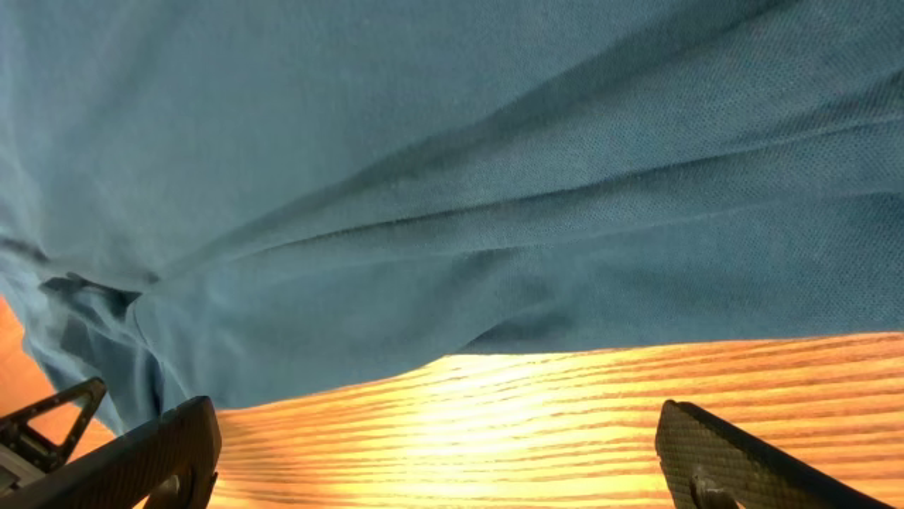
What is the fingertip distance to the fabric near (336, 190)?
17.7 centimeters.
